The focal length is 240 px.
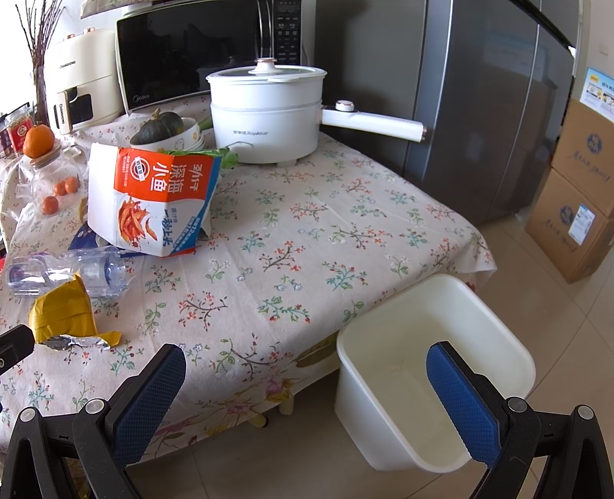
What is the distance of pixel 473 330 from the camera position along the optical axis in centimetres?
35.7

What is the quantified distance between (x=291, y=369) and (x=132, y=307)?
0.654ft

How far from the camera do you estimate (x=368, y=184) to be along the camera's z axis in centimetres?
47.2

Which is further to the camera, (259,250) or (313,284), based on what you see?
(259,250)

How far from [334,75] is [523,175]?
2.810 feet

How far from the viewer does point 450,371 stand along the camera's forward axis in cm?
8.5

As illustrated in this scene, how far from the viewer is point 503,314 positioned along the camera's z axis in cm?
63.7

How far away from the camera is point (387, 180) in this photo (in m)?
0.486

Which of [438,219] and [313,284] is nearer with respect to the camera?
[313,284]

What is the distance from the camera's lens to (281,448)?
41.4 centimetres

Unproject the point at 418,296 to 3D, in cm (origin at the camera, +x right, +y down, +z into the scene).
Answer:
(16.0, 5.6, 37.5)

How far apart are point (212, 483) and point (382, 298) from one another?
436 millimetres

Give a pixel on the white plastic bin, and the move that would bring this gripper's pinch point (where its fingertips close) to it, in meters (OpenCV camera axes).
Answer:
[396, 364], offset (0.147, 0.140, 0.287)

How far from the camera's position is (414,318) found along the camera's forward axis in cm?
40.8

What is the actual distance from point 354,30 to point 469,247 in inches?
26.26

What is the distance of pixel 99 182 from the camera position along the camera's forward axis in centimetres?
25.2

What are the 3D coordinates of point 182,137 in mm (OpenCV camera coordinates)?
(-240, -232, 457)

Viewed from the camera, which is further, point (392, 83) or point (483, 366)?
point (392, 83)
